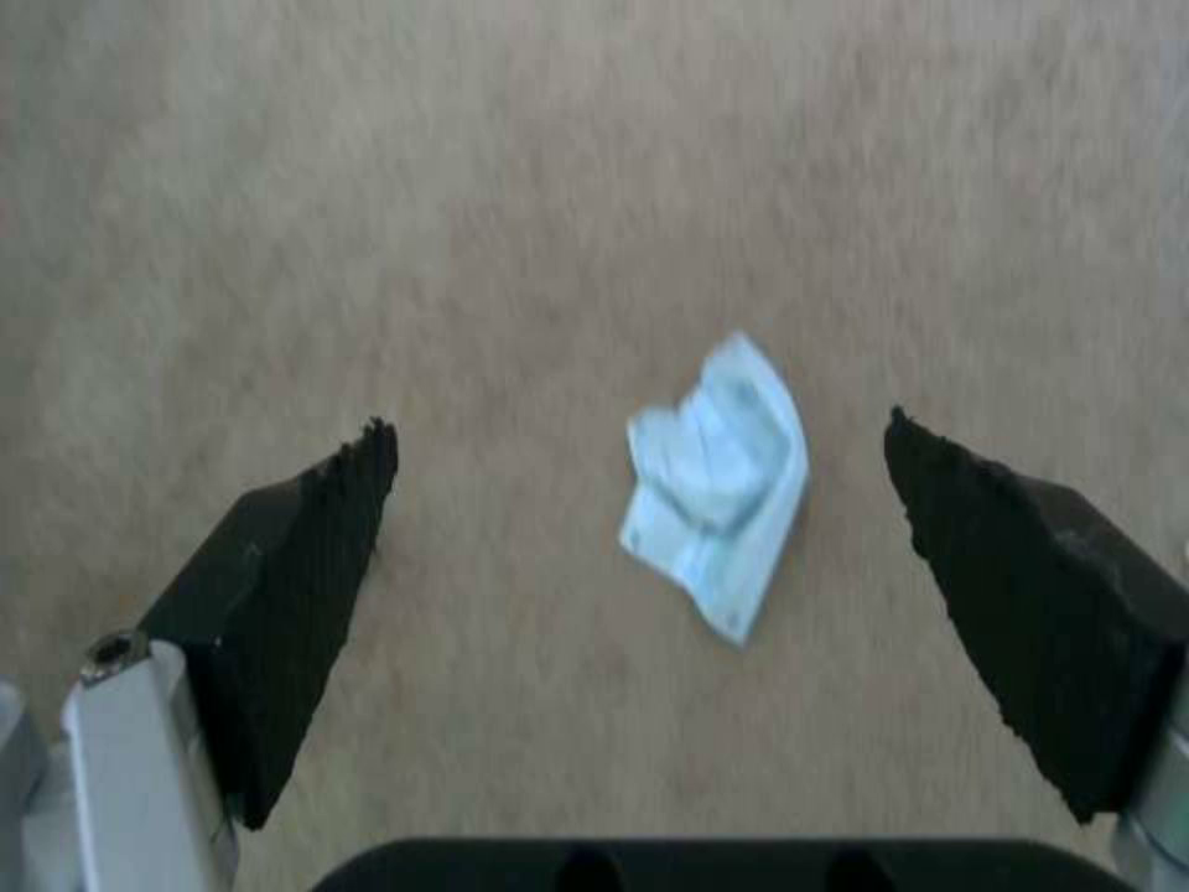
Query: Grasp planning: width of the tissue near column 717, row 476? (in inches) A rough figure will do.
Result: 4 in
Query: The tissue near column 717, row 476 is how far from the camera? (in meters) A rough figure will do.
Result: 0.34 m
